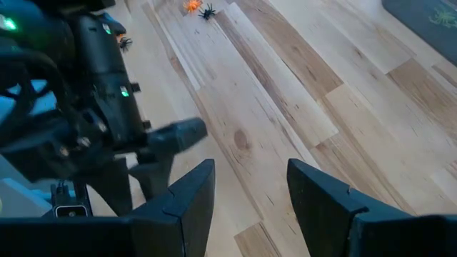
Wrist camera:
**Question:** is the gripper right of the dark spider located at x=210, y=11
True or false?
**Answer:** True

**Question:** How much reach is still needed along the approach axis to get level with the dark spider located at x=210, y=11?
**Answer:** 0.354 m

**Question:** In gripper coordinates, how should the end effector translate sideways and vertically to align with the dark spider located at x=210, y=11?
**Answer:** Left: 0.050 m, up: 0.105 m

